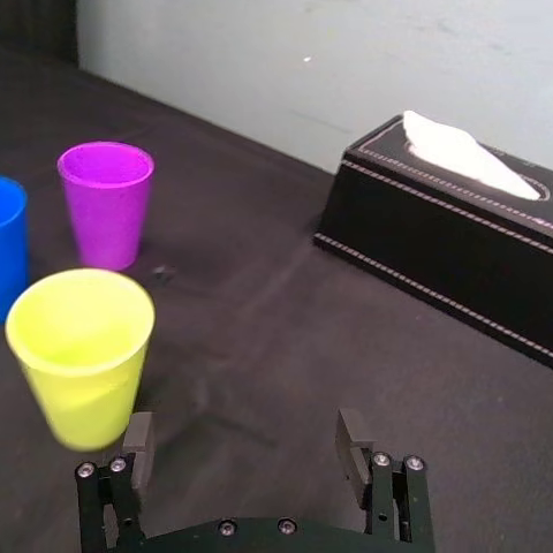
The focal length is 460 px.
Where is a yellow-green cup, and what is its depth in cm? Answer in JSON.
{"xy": [77, 328], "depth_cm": 24.1}
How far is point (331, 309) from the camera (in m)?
0.356
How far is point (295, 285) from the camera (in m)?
0.372
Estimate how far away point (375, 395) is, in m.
0.299
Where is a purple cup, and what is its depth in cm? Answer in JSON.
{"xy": [105, 175], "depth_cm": 35.1}
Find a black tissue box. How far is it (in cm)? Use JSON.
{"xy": [492, 256], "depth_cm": 32.6}
